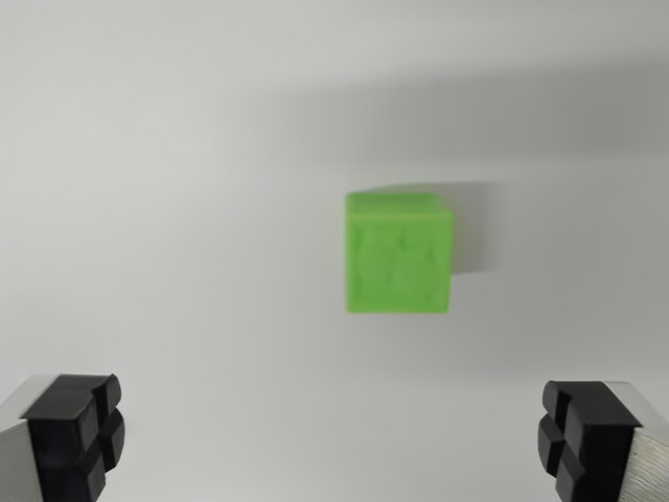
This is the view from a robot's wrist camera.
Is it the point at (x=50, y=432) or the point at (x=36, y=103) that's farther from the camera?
The point at (x=36, y=103).

